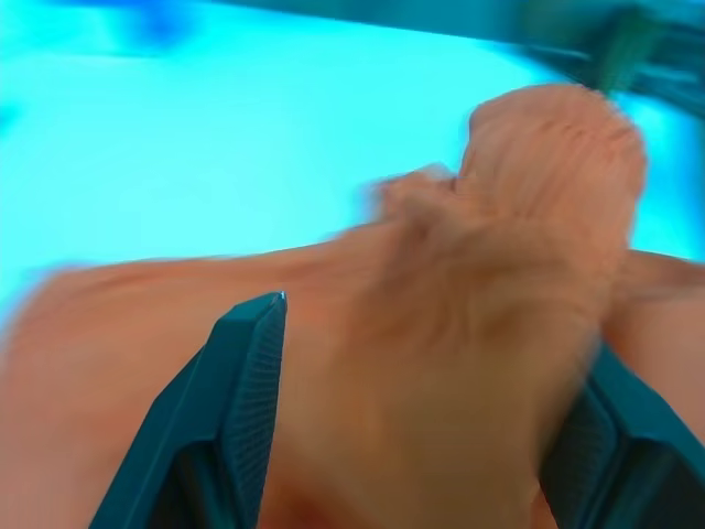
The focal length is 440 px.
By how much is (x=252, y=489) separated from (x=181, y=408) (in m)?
0.020

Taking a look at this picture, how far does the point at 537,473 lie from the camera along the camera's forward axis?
0.241 feet

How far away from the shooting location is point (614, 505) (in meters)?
0.065

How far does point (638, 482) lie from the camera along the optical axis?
62mm

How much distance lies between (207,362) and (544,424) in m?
0.058

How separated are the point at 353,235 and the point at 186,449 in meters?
0.178

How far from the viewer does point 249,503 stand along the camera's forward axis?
0.070m

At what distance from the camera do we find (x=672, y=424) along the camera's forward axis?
6.2 cm

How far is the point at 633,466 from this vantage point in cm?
6.2

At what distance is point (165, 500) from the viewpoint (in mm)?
56

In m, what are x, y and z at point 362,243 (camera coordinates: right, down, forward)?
(0.005, -0.011, 0.219)

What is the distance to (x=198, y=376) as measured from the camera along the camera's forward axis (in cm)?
7.1

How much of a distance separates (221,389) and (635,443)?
0.062m

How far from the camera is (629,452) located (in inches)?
2.46

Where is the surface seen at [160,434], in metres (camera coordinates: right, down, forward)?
(-0.028, 0.025, 0.062)

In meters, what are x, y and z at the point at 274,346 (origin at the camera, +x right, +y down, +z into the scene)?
(-0.016, 0.017, 0.091)
